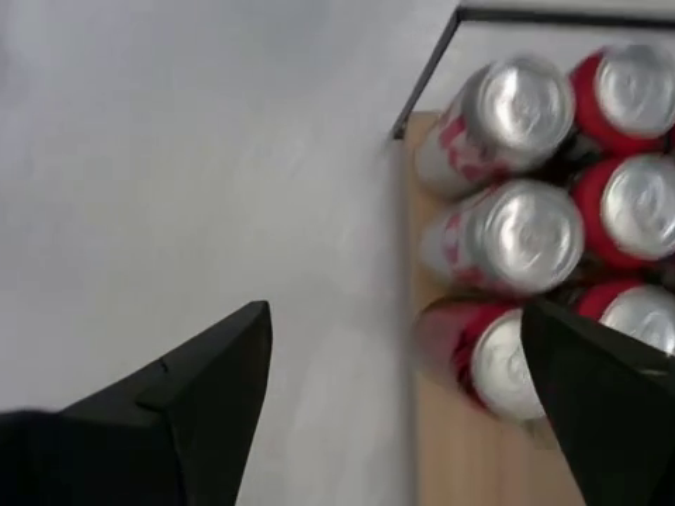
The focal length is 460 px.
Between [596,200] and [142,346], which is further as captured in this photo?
[142,346]

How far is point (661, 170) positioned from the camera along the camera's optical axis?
244 millimetres

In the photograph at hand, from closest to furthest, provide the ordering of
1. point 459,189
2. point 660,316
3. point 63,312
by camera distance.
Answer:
point 660,316 < point 459,189 < point 63,312

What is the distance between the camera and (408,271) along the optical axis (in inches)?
15.99

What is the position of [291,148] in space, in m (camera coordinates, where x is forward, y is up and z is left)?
(0.409, 0.093, 0.040)

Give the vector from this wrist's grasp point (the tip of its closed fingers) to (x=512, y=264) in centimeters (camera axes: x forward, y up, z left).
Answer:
(12.8, 1.3, -7.7)

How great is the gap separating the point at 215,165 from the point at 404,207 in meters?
0.170

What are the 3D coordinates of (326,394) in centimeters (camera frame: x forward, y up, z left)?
(39.2, -12.1, 0.9)

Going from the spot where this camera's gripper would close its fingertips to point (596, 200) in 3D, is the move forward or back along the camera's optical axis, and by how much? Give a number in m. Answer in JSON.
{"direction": "forward", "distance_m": 0.135}

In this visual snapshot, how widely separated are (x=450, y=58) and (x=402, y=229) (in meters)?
0.171

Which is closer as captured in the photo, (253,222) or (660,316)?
(660,316)

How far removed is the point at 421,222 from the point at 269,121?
164 millimetres

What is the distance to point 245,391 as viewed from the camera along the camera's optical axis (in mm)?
86

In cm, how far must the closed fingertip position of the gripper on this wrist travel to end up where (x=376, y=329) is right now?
29.5

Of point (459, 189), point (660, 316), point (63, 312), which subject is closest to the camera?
point (660, 316)

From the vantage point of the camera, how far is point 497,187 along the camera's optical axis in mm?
253

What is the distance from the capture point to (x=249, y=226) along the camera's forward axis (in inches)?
15.75

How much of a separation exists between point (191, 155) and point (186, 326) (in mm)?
147

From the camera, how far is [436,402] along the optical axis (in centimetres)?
35.3

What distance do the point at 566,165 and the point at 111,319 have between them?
36.4 cm

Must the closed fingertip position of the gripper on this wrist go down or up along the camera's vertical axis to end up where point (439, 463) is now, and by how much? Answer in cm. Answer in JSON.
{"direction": "down", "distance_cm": 14.3}

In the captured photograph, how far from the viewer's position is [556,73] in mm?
249

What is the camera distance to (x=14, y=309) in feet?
1.246

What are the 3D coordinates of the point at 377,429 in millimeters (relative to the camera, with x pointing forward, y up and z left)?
(392, -152, -35)

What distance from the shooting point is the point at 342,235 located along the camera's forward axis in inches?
15.95

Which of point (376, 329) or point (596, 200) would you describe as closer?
point (596, 200)

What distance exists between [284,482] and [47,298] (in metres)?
0.249
